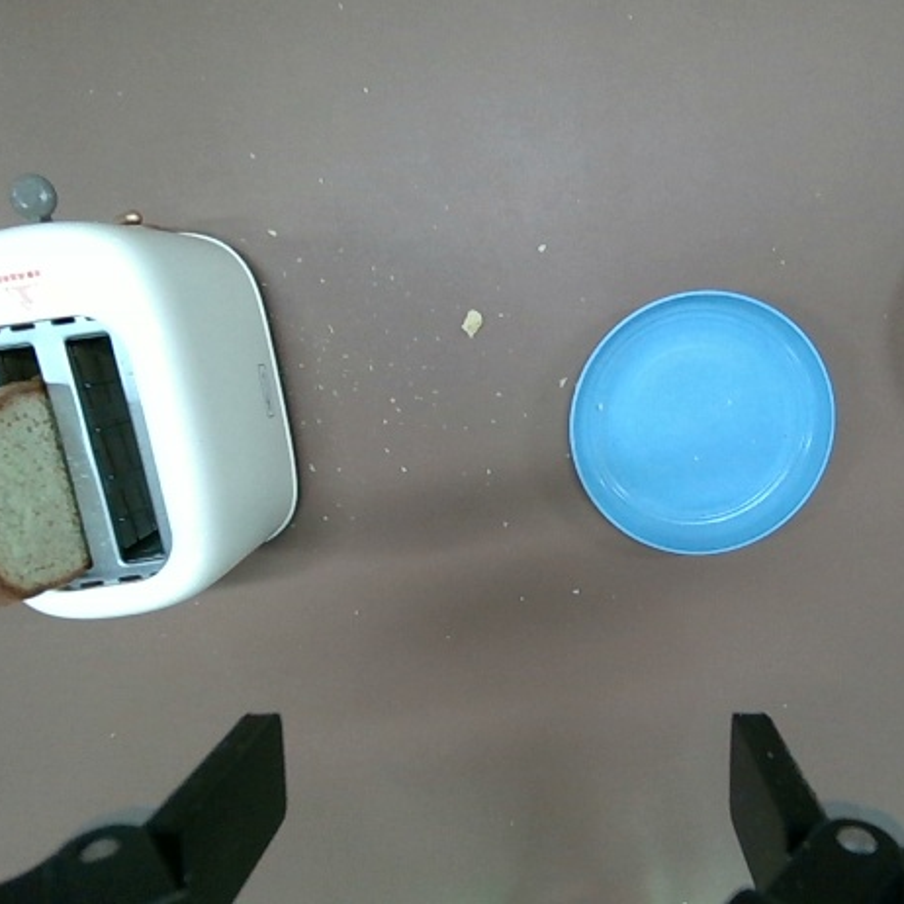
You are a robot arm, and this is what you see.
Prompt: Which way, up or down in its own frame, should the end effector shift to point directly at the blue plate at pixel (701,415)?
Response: In the gripper's frame, pointing straight at the blue plate at pixel (701,415) requires the gripper to move up.

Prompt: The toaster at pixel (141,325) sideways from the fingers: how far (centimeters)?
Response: 21.3 cm left.

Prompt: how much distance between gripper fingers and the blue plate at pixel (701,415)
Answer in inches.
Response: The blue plate at pixel (701,415) is 17.3 in away.

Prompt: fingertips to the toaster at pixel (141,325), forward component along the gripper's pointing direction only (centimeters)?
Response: 24.9 cm more.

